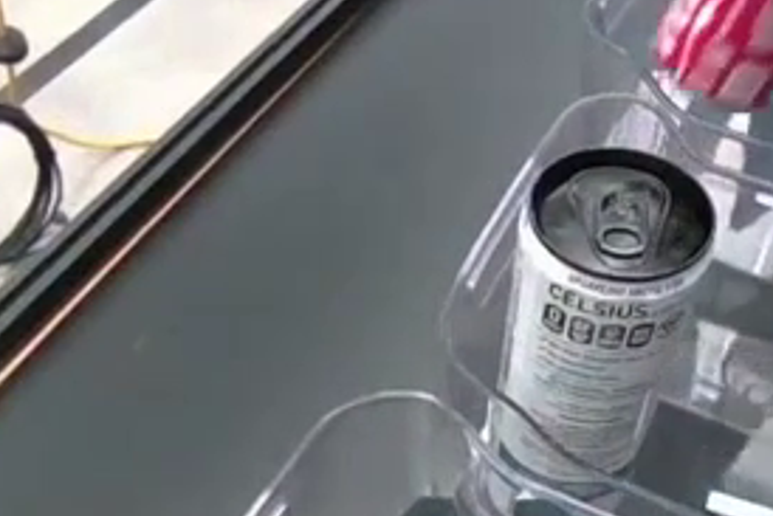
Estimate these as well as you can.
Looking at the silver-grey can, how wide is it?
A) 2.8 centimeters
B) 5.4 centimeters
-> B
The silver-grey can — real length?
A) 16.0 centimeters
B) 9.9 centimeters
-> B
